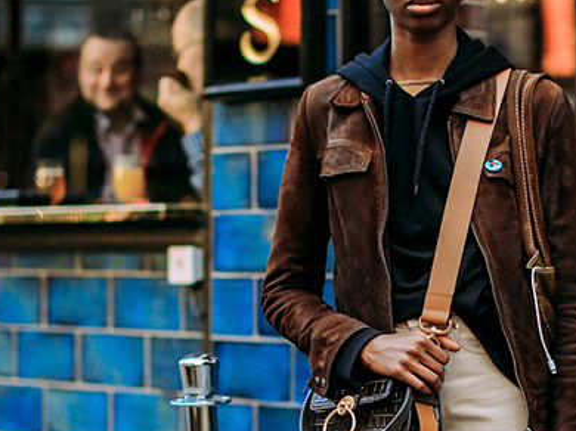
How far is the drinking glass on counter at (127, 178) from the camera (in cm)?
702.0
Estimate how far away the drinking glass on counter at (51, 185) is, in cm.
735.2
